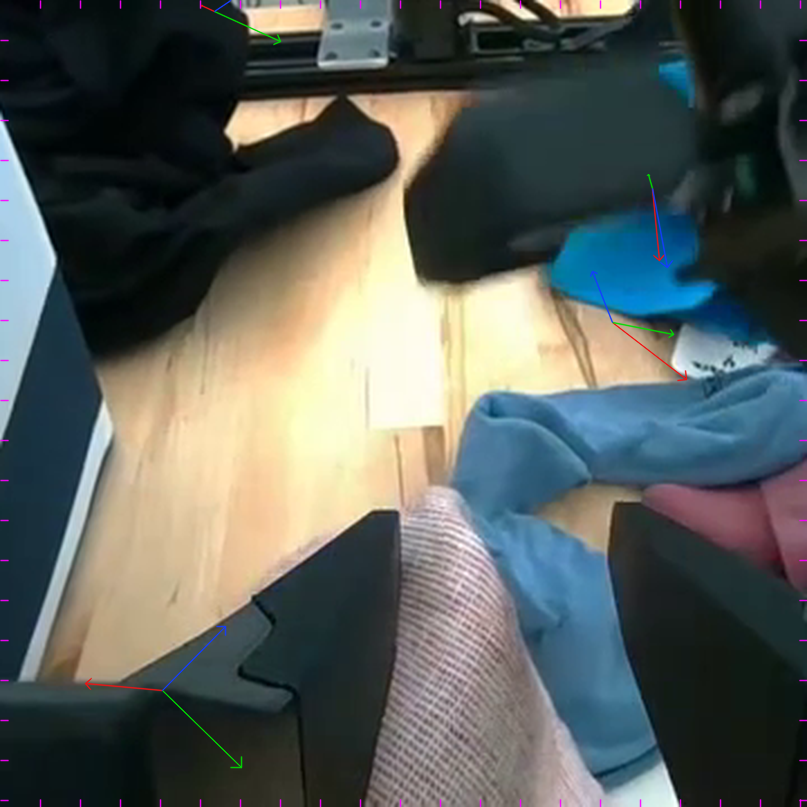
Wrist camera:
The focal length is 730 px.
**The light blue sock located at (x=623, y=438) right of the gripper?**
yes

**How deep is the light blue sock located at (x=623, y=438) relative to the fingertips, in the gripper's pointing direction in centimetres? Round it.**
The light blue sock located at (x=623, y=438): 17 cm.

